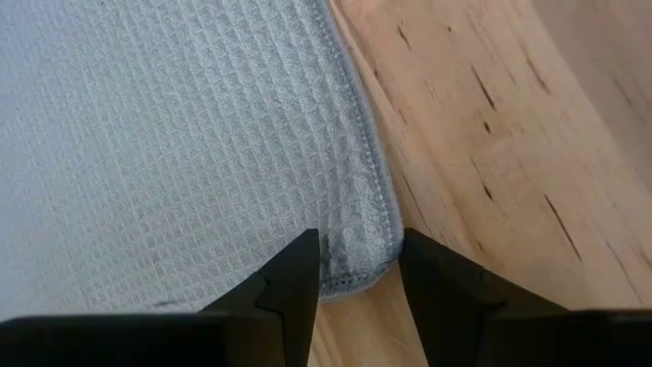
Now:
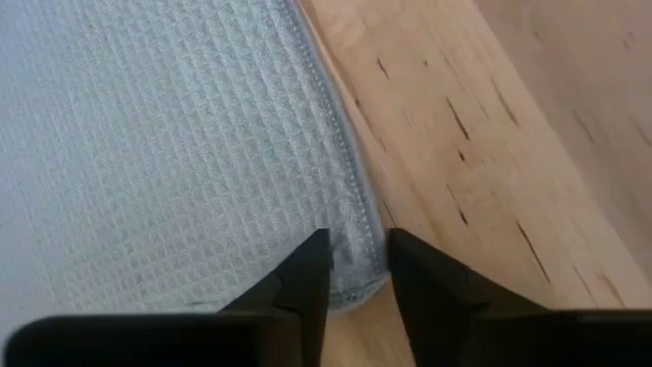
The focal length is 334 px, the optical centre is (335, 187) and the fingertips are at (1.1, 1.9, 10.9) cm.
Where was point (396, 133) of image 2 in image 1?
[417, 104]
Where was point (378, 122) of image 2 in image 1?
[398, 93]
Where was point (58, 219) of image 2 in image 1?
[76, 199]
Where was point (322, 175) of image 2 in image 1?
[337, 152]
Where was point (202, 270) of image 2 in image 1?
[217, 249]
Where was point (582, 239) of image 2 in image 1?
[617, 212]
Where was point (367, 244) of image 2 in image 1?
[382, 223]
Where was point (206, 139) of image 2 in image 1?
[220, 116]
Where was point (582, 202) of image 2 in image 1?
[617, 172]
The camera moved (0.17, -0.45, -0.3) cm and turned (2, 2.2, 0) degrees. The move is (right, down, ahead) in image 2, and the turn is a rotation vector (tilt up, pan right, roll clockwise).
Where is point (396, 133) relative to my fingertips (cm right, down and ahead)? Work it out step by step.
Same point in image 1: (417, 104)
Lens distortion: small
Without the rotation = (417, 104) rotated by (-2, -2.2, 0) degrees = (403, 117)
Shift in y = 117 - 133 = -16 px
Pixels from centre = 117 - 187 = -70 px
Depth = (focal length × move down - pixels from centre × move ahead) / shift = (334 × (-0.45) - (-70) × (-0.3)) / (-16) = (-150.3 - 21) / (-16) = -171.3 / (-16) = 10.7 cm
Right of the camera = (x - centre x) × depth / focal length = (396 - 335) × 10.7 / 334 = 2.0 cm
Down from the camera = (y - centre y) × depth / focal length = (133 - 187) × 10.7 / 334 = -1.7 cm
From the fingertips = (right, down, depth) - fingertips = (2.0, -1.7, 10.7) - (1.1, 1.9, 10.9) = (0.9, -3.6, -0.2) cm
Between the fingers? no
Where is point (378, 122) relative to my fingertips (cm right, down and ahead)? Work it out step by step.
Same point in image 1: (398, 93)
Lens distortion: small
Without the rotation = (398, 93) rotated by (-2, -2.2, 0) degrees = (384, 106)
Shift in y = 106 - 122 = -16 px
Pixels from centre = 106 - 187 = -81 px
Depth = (focal length × move down - pixels from centre × move ahead) / shift = (334 × (-0.45) - (-81) × (-0.3)) / (-16) = (-150.3 - 24.3) / (-16) = -174.6 / (-16) = 10.9 cm
Right of the camera = (x - centre x) × depth / focal length = (378 - 335) × 10.9 / 334 = 1.4 cm
Down from the camera = (y - centre y) × depth / focal length = (122 - 187) × 10.9 / 334 = -2.1 cm
From the fingertips = (right, down, depth) - fingertips = (1.4, -2.1, 10.9) - (1.1, 1.9, 10.9) = (0.3, -4.0, 0.0) cm
Between the fingers? no
